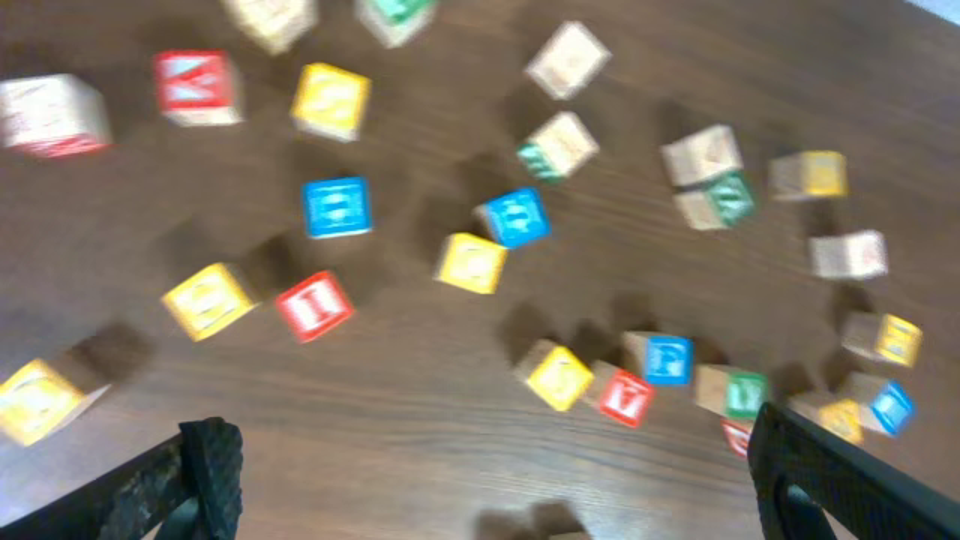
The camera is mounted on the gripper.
the ladybug cube near (51, 107) range from camera ... 24.0 centimeters
gripper-frame in-plane TCP move to the ladybug cube near (51, 107) ... 21.3 centimeters left and 4.0 centimeters up
